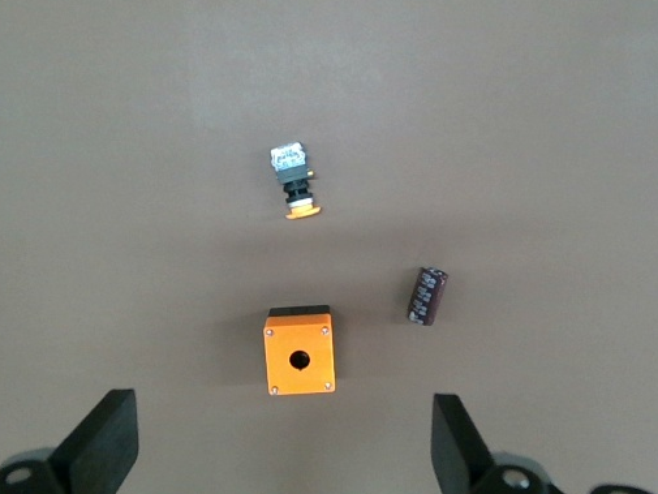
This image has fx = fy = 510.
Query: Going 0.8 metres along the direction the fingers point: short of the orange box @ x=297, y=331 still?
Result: no
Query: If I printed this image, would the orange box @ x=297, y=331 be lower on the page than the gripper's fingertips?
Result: no
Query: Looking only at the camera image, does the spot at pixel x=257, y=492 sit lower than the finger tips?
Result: yes
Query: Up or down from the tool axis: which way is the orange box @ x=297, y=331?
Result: down
